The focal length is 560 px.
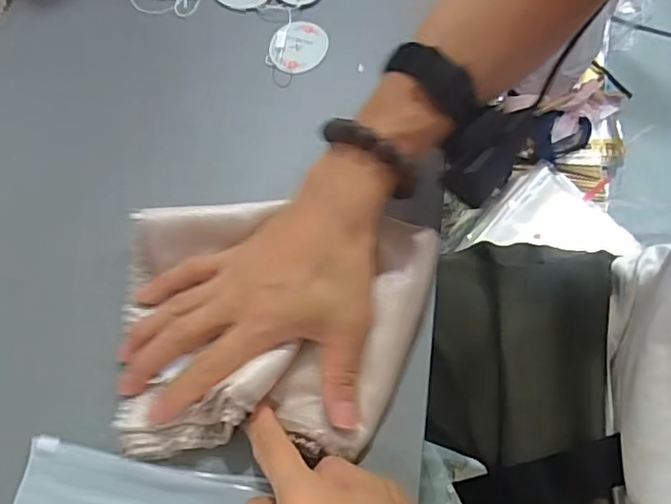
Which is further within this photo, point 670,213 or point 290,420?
point 670,213

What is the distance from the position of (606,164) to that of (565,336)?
0.88 meters

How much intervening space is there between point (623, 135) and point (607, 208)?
248mm

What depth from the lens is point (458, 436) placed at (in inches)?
18.57

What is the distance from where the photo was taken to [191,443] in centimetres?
32.8

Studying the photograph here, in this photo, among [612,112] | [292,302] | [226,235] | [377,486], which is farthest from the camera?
[612,112]

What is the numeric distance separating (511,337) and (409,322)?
0.15 m

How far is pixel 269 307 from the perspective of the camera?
325 mm

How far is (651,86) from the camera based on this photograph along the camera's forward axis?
49.28 inches

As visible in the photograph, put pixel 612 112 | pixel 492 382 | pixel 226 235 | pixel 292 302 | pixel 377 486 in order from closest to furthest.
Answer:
pixel 377 486 → pixel 292 302 → pixel 226 235 → pixel 492 382 → pixel 612 112

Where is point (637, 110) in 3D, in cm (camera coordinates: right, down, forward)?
(68.3, -31.9, 127.0)

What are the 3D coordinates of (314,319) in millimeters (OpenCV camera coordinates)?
(-13, 40, 329)

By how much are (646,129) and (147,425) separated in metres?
1.30

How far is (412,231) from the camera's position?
37.1cm

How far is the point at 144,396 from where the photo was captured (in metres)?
0.34

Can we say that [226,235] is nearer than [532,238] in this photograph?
Yes

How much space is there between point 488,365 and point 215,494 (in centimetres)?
22.8

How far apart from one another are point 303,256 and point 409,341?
87 millimetres

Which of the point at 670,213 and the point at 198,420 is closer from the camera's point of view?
the point at 198,420

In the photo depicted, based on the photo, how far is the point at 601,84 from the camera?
50.00 inches

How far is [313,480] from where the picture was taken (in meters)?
0.28

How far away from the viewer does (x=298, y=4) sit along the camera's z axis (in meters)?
0.50

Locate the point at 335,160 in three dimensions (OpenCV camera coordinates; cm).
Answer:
(0.0, -5.6, 34.3)
